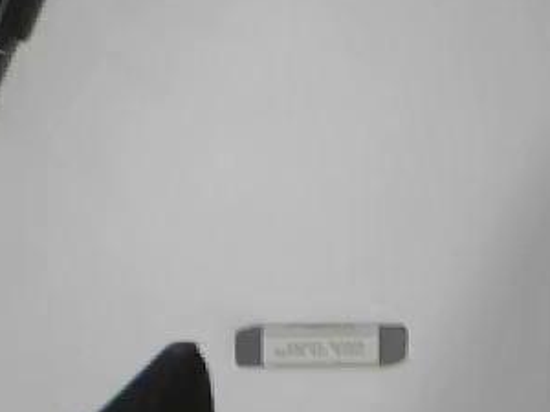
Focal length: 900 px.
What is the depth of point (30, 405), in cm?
35.3
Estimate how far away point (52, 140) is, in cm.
34.5
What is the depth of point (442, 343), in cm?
35.0
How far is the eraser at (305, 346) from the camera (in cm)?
34.5
